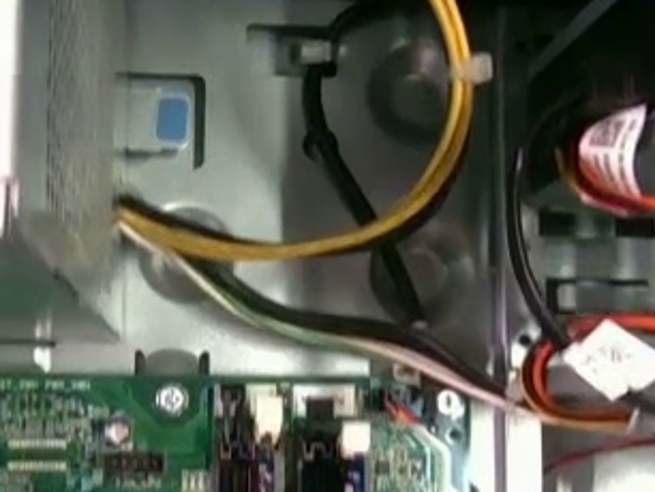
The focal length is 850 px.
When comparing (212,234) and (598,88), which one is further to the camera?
(212,234)

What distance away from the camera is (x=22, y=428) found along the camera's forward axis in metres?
0.206

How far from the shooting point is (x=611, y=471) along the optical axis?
24.7cm

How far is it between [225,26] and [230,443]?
0.383 ft

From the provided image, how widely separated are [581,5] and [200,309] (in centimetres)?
13.6

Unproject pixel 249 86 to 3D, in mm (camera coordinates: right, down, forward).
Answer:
(-22, -44, 244)

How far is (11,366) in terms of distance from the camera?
21.2 cm

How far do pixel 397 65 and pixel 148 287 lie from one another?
94 millimetres

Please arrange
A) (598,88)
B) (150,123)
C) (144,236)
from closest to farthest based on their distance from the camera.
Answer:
(598,88) → (144,236) → (150,123)

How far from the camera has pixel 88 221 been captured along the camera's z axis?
0.478 ft

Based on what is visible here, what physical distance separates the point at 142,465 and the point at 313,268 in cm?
7.1

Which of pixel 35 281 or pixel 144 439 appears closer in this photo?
pixel 35 281

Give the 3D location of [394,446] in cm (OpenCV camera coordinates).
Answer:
(1.8, 5.3, 22.2)

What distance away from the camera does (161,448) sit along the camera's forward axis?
0.693 ft

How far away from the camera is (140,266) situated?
23.0 cm

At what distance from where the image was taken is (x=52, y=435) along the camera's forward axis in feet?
0.680

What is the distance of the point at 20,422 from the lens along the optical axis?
20.6cm

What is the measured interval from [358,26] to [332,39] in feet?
0.033

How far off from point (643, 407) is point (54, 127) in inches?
4.87

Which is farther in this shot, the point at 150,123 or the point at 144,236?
the point at 150,123

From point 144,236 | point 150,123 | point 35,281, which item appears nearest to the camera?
point 35,281

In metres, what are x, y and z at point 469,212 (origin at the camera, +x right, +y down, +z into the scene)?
(0.039, -0.009, 0.247)

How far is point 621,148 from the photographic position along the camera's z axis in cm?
18.0
